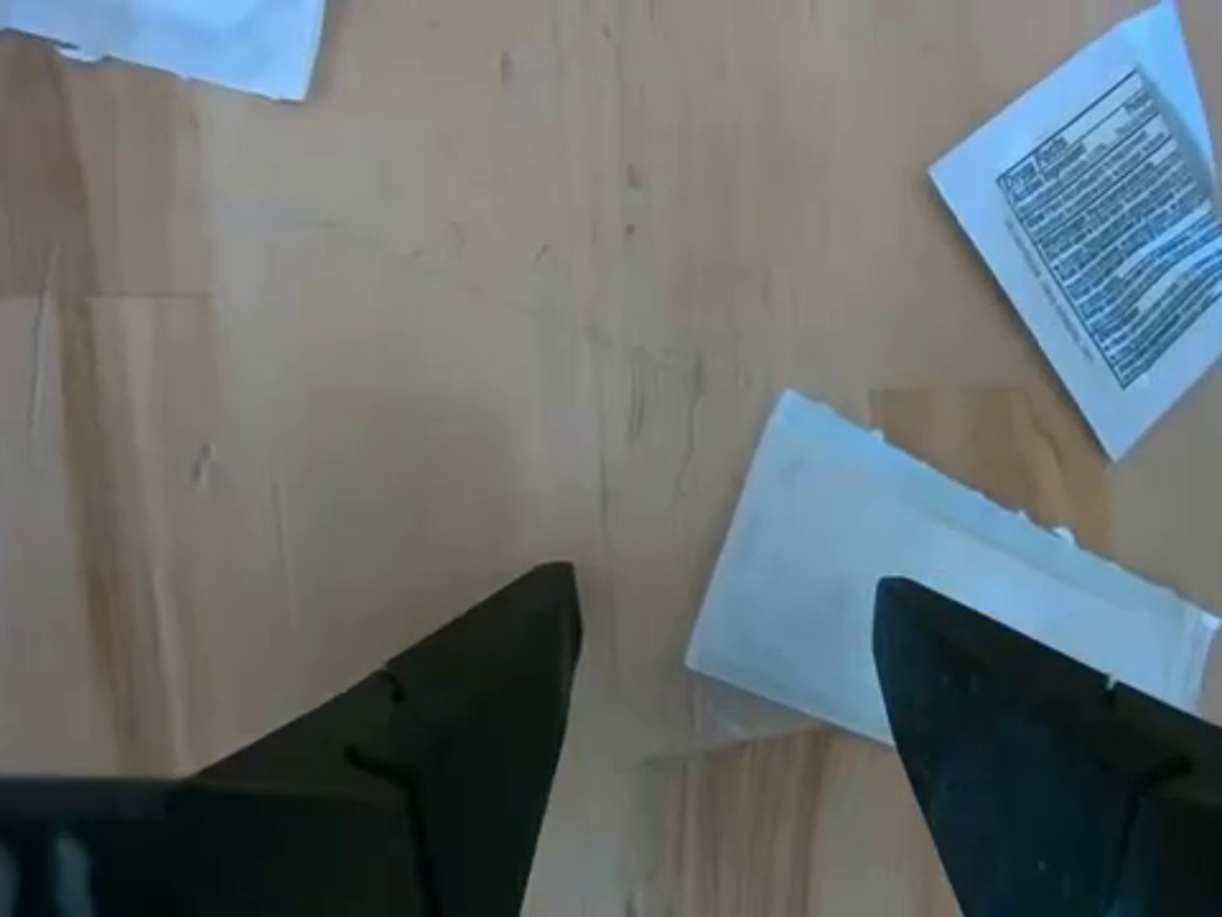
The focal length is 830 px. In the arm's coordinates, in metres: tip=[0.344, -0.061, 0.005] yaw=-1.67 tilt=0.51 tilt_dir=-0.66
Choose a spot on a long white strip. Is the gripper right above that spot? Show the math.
Long white strip: pixel (854, 518)
Spot straight below the gripper: (709, 608)
Gap right in the picture ≈ 0.022 m
Gap up in the picture ≈ 0.012 m
Picture right, in the arm's axes = (cos(yaw), sin(yaw)) = (cos(-1.67), sin(-1.67)) = (-0.099, -0.995)
Picture up, in the arm's axes = (-sin(yaw), cos(yaw)) = (0.995, -0.099)
Move = gap right · picture right + gap up · picture up = 0.022 · (-0.099, -0.995) + 0.012 · (0.995, -0.099) = (0.010, -0.023) m
New position = tip + move = (0.344, -0.061) + (0.010, -0.023) = (0.354, -0.084) m
Length of the move = √(0.010² + (-0.023)²) = 0.025 m
Lined up (within 0.02 m)? 0.025 ≥ 0.02, so no
